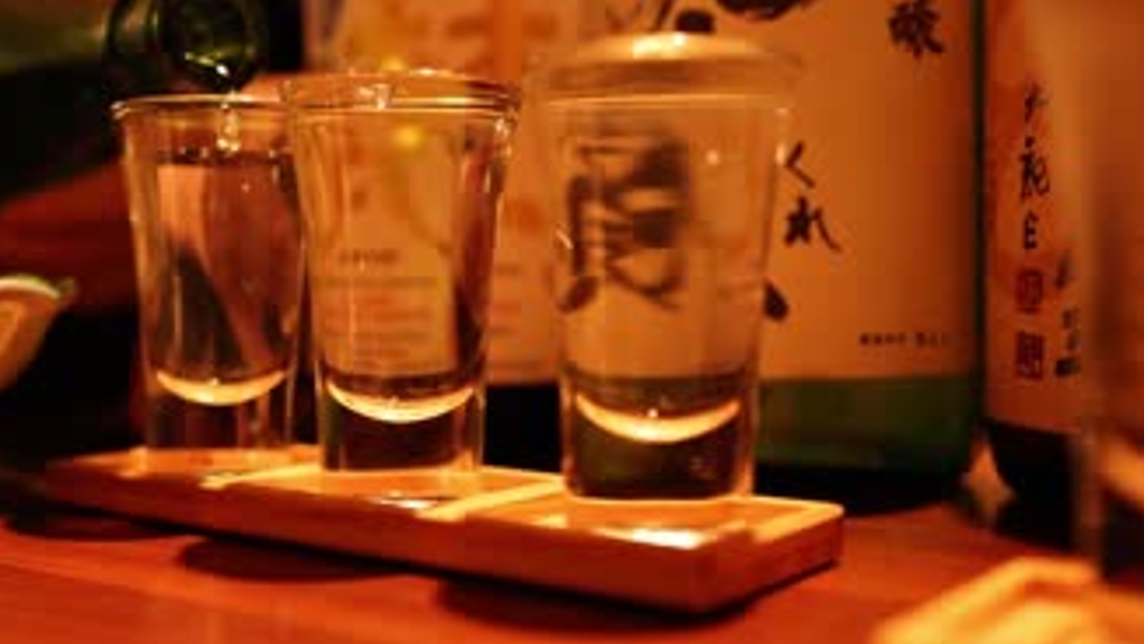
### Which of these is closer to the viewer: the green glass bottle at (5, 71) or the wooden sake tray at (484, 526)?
The wooden sake tray, I think.

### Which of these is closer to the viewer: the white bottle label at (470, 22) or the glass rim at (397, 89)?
The glass rim, I think.

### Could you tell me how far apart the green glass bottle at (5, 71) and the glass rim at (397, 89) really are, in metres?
My estimate is 0.245 m.

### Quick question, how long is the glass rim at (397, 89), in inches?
Estimated 2.1 in.

